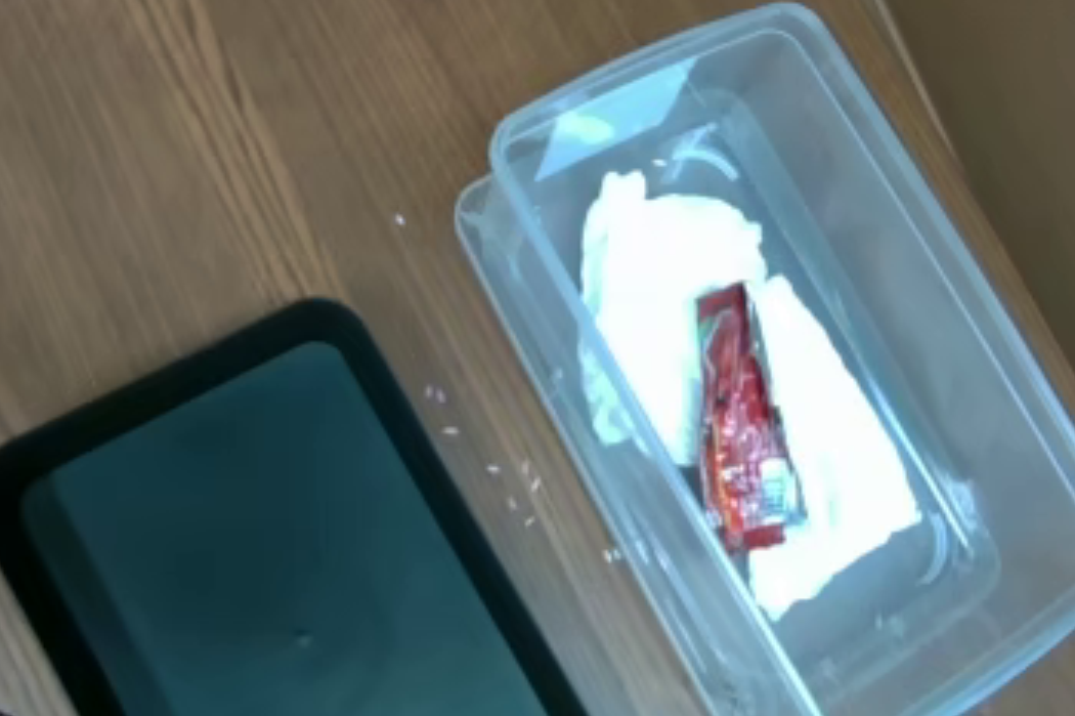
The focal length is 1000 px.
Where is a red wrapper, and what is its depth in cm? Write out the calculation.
Pixel: (750, 496)
Endpoints: (700, 302), (765, 545)
Size in pixels = sqrt((765 - 700)^2 + (545 - 302)^2) = 252 px
Actual size ≈ 12.8 cm
Depth = focal length * actual size / size in pixels = 1000 * 12.8 / 252 = 50.8 cm
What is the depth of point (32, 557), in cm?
44.7
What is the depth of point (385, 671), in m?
0.470
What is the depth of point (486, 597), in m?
0.487
